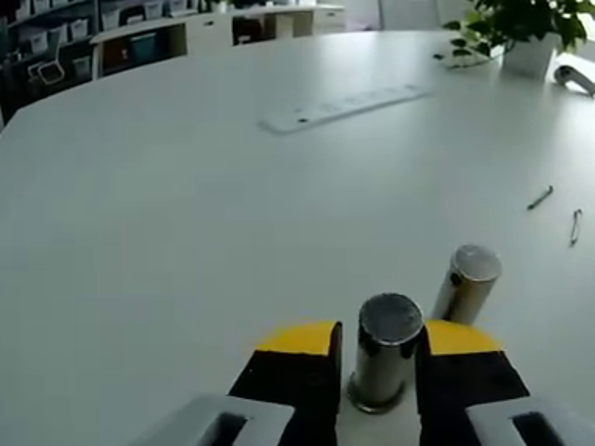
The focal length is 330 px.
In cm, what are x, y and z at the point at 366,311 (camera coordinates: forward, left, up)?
(10.1, -2.1, -2.8)

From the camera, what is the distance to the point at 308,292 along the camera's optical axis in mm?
188

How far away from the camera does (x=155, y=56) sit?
149.03 inches

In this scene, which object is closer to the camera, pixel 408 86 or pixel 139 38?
pixel 408 86

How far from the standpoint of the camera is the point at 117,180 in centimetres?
29.2

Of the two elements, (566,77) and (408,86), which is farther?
(566,77)

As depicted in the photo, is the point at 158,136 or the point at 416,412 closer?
the point at 416,412

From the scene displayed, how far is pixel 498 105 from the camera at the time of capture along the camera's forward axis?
16.75 inches

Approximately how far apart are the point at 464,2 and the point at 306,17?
4.775 ft

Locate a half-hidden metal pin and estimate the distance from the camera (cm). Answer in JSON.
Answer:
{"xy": [386, 350], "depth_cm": 9.5}

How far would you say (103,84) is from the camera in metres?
0.603

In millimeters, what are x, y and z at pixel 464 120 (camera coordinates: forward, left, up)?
(373, -213, 130)

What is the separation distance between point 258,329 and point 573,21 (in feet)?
3.064

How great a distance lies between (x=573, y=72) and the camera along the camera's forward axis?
0.539 meters

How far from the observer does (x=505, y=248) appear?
0.647ft

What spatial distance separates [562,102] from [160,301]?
719 millimetres

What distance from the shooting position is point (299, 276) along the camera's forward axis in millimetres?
197

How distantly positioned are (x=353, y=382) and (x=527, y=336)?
10.0 centimetres
